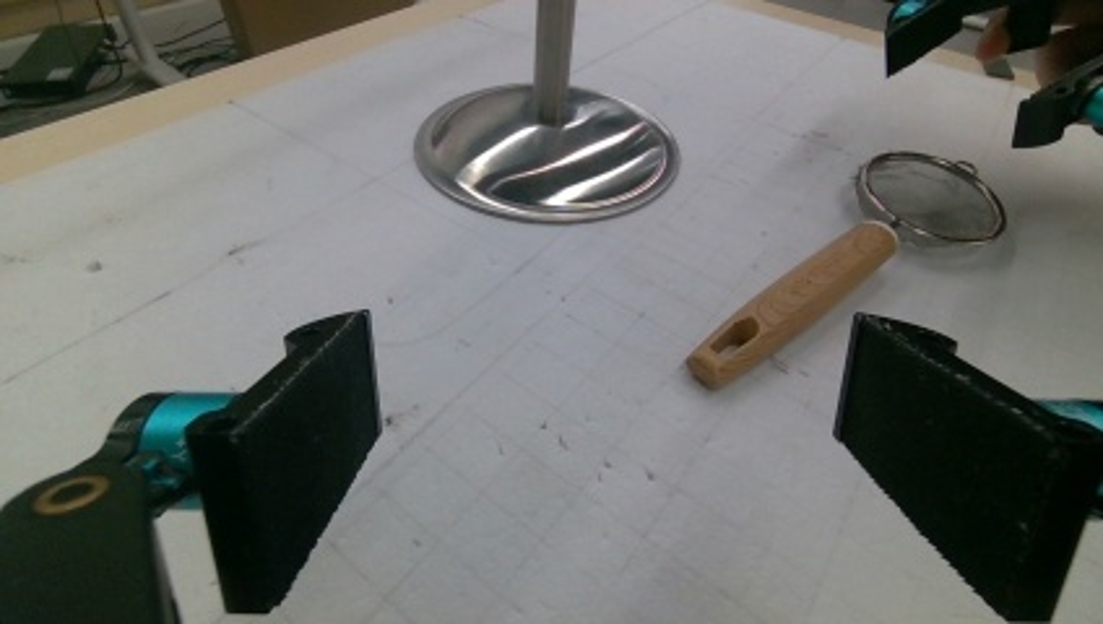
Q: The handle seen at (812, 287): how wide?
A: 0.021 meters
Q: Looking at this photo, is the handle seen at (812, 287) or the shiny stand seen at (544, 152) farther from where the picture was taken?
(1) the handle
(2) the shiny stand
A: (2)
